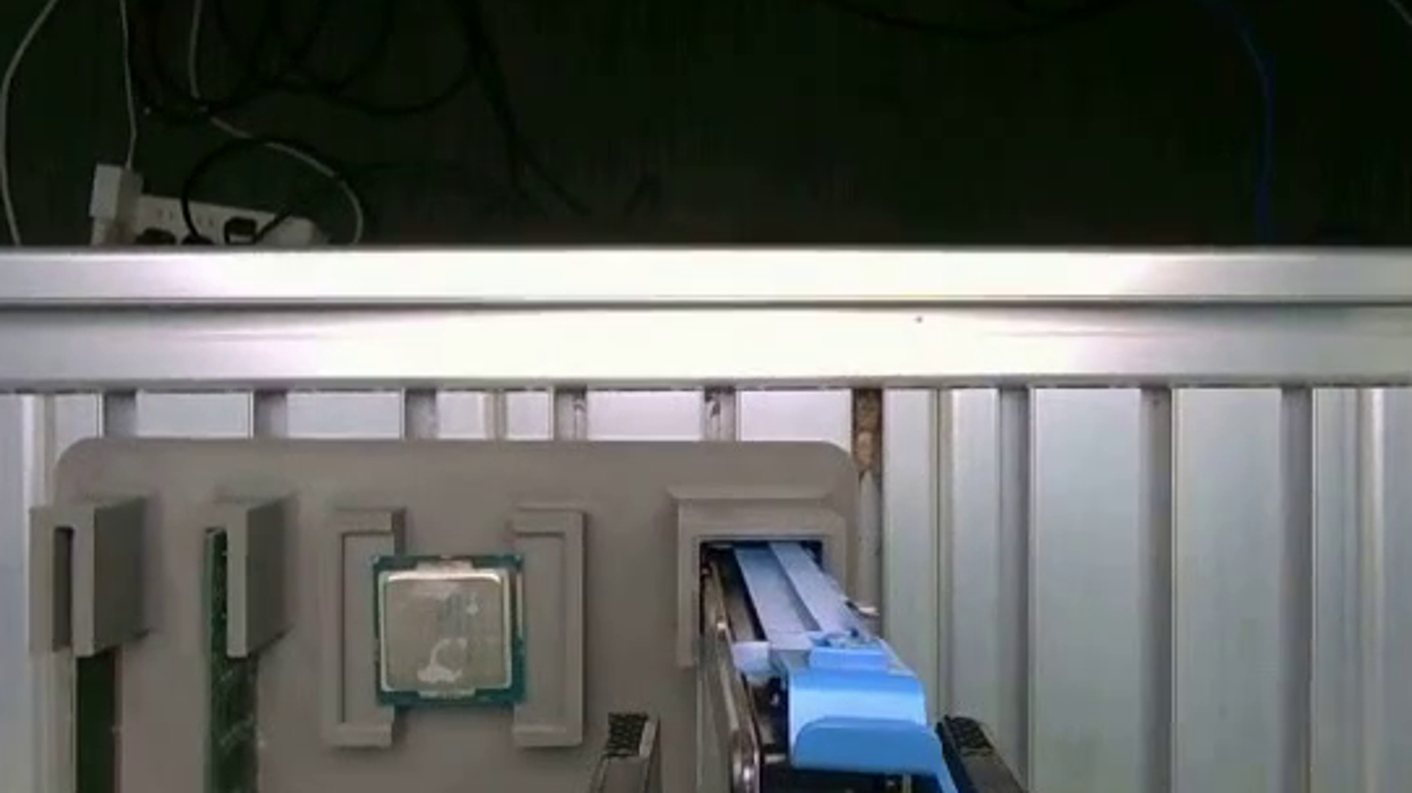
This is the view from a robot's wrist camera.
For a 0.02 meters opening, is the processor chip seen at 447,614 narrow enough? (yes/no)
no

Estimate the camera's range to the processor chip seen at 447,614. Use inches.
The camera is 10.0 inches from the processor chip seen at 447,614.

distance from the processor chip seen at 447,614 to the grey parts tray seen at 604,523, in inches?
Estimated: 1.7 inches.

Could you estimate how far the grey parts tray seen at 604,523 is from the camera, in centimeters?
Looks like 26.5 centimeters.

